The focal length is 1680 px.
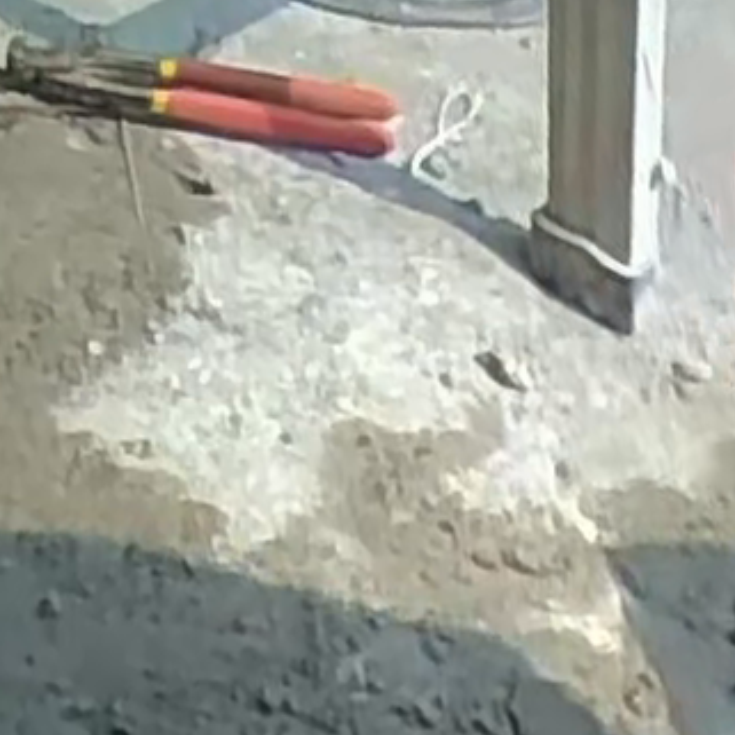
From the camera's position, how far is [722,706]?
0.694 metres

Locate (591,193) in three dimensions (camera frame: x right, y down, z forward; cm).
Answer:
(11.3, -8.8, 85.1)

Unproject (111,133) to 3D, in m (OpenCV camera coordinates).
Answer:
(-0.146, -0.133, 0.945)

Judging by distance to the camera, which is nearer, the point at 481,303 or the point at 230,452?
the point at 230,452

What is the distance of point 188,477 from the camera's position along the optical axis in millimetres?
669

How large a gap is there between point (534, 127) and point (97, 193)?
27.6 centimetres

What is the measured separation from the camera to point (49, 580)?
621 millimetres

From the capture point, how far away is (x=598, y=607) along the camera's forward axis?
0.700 metres

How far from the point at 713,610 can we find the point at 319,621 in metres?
0.194

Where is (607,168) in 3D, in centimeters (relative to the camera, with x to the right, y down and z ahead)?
(12.0, -9.9, 84.1)

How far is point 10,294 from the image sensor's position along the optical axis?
2.503ft

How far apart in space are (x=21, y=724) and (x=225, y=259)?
0.313 metres

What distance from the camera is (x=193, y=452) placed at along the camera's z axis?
68.6 cm

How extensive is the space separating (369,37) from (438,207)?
0.569 feet

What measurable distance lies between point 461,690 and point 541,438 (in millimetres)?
193

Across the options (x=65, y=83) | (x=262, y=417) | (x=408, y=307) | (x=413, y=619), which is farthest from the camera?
(x=65, y=83)

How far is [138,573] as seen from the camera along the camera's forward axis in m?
0.632

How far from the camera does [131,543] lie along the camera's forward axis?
63.9cm

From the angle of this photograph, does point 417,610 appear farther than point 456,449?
No

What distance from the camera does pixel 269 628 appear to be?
2.060 ft

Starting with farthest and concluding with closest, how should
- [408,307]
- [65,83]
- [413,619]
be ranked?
[65,83] → [408,307] → [413,619]

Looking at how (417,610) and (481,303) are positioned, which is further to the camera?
(481,303)

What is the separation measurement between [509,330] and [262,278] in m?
0.128
